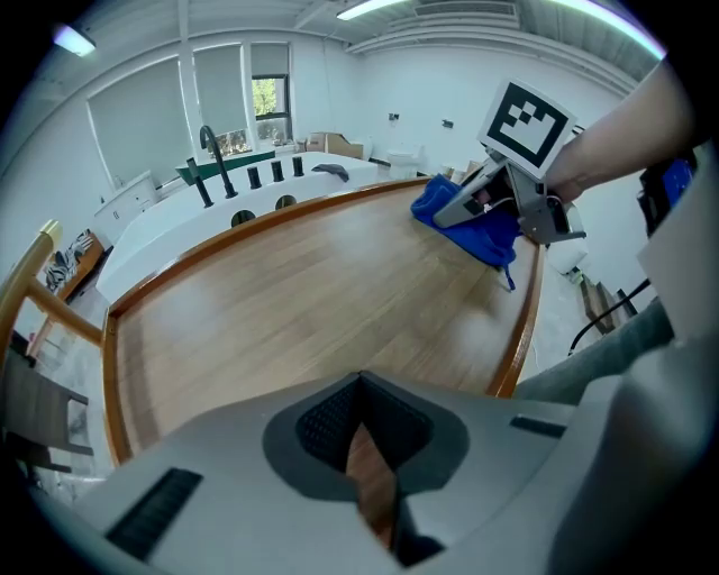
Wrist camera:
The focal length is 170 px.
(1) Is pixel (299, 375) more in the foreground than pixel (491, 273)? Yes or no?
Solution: yes
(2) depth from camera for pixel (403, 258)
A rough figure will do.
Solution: 18 centimeters from the camera.
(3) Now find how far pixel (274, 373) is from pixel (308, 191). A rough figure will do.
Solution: Looks like 83 centimeters.
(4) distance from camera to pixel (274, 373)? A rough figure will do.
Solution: 11 centimeters, roughly.
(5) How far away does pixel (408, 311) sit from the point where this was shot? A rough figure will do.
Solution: That's 15 centimeters.
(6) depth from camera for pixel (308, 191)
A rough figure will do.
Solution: About 73 centimeters.
